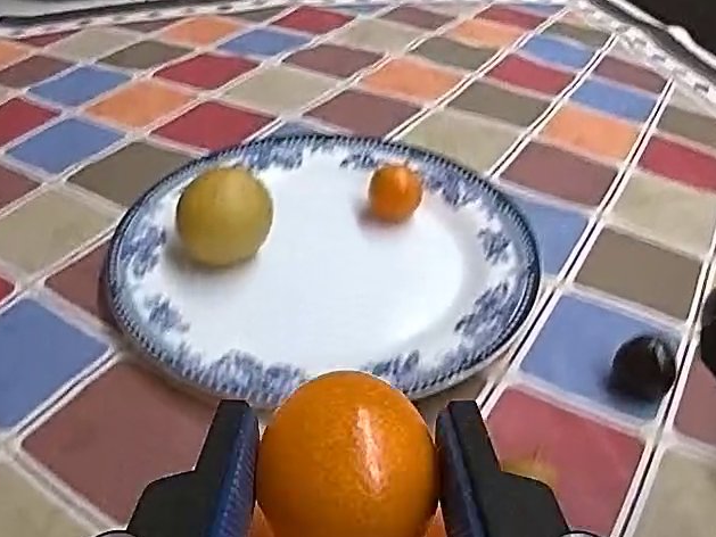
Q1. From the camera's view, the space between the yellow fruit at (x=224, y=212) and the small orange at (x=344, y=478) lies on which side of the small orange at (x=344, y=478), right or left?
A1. left

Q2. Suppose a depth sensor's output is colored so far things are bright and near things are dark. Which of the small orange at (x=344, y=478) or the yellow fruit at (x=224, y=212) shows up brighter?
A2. the yellow fruit

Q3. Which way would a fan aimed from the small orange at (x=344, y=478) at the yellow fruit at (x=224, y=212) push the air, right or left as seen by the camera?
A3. left

